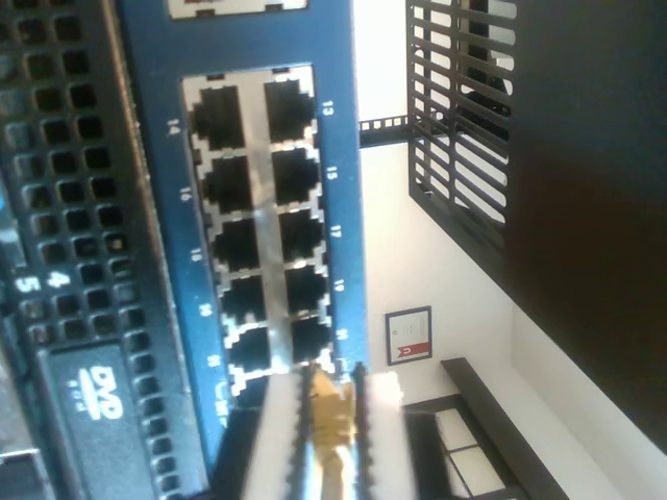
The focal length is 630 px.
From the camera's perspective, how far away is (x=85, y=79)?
111 millimetres

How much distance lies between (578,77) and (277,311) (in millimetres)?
232

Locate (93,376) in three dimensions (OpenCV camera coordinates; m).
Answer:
(-0.051, 0.027, 0.132)

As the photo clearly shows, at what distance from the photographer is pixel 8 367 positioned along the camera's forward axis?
12.5 cm

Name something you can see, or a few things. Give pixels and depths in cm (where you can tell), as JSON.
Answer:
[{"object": "port block", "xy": [261, 223], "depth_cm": 13.9}, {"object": "cable", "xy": [328, 422]}]

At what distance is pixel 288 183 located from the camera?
0.450 ft

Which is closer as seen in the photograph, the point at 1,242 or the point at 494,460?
the point at 1,242

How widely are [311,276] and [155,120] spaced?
4.9 cm

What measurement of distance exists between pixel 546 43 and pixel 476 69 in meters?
0.092

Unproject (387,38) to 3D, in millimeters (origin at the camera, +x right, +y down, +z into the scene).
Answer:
(190, -865, 2629)

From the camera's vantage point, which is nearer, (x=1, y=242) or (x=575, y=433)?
(x=1, y=242)

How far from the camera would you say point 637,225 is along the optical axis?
288 mm

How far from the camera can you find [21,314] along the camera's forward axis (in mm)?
123

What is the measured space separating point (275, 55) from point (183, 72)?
0.018 meters

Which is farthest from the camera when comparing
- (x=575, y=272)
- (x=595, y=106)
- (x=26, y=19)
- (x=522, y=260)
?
(x=522, y=260)

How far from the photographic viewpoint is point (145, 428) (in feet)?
0.461

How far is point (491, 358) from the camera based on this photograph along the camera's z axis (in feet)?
14.466

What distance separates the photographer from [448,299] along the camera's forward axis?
4.035 m
